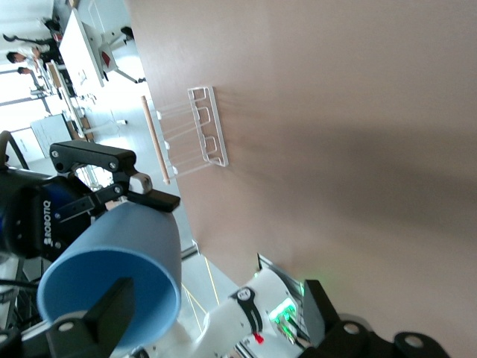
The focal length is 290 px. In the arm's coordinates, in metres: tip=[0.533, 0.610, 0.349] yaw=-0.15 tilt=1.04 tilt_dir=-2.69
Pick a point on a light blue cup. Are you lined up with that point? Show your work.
Light blue cup: pixel (133, 242)
Going straight down, the gripper lands at: (471, 126)
Offset right in the image ≈ -0.062 m
Offset up in the image ≈ 0.001 m
Image right, in the arm's axes = (cos(yaw), sin(yaw)) = (cos(-0.15), sin(-0.15)) = (0.989, -0.149)
Image up, in the arm's axes = (-sin(yaw), cos(yaw)) = (0.149, 0.989)
Move = offset right × image right + offset up × image up = -0.062 × (0.989, -0.149) + 0.001 × (0.149, 0.989) = (-0.061, 0.010) m
New position = tip + move = (0.533, 0.610) + (-0.061, 0.010) = (0.472, 0.620) m
Length of the move = √((-0.061)² + 0.010²) = 0.062 m
Lined up (within 0.02 m)? 0.062 ≥ 0.02, so no
